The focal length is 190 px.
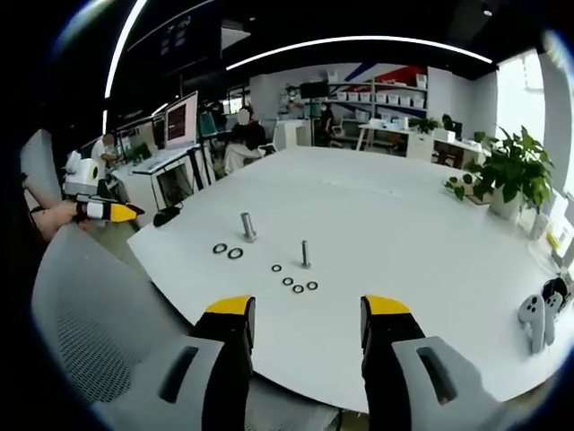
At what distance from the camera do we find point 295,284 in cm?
32.0

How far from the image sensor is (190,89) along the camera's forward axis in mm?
1367

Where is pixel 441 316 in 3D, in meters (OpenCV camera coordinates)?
(0.238, 0.173, 0.217)

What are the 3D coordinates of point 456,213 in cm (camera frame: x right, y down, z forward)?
(51.1, -0.2, 46.8)

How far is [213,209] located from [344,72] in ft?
19.983

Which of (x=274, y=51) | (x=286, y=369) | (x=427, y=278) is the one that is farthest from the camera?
(x=274, y=51)

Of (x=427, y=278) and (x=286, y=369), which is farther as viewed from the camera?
(x=427, y=278)

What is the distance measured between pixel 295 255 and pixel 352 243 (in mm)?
128

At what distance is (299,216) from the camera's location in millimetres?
510

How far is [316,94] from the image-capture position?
3.733 m

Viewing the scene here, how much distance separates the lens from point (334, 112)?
16.926 ft

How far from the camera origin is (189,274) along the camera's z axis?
342 millimetres

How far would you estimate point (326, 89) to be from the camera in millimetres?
3638

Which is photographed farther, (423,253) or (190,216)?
(190,216)

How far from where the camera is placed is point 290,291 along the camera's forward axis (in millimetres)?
308

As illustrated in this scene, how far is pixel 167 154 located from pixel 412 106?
5.651 m

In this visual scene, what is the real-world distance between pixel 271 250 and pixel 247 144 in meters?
2.386

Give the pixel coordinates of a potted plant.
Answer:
(511, 171)
